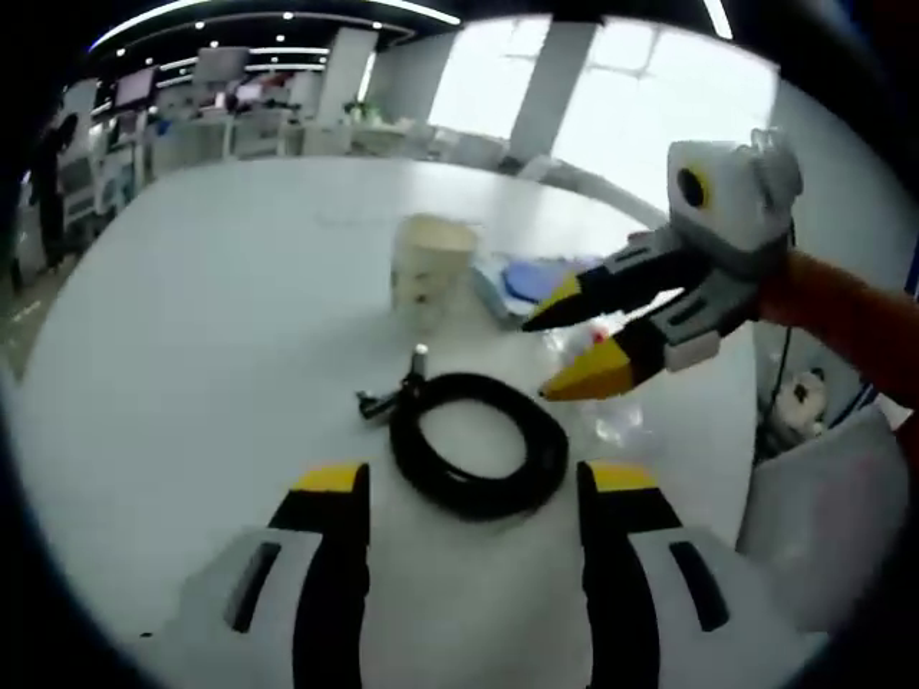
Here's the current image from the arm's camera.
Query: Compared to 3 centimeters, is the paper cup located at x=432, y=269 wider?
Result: yep
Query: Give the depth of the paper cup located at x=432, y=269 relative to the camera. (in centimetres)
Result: 20.4
